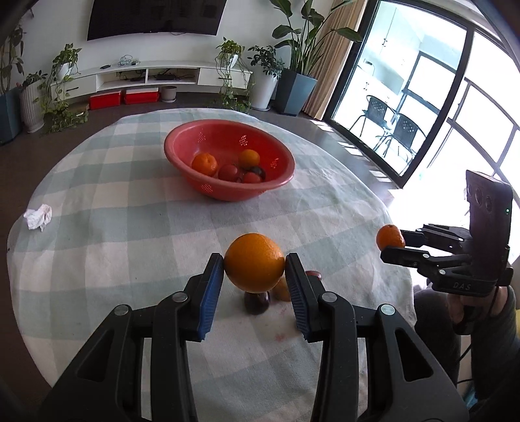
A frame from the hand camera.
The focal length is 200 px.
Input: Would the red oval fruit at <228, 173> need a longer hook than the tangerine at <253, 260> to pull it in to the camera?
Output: Yes.
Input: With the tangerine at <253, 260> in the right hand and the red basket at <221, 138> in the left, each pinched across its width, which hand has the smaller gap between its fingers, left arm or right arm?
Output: Right arm.
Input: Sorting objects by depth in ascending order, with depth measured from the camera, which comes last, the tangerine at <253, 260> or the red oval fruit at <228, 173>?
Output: The red oval fruit.
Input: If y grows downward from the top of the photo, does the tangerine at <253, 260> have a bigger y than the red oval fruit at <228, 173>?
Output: Yes.
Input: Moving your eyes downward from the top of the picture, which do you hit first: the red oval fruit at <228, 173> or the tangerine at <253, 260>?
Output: The red oval fruit.
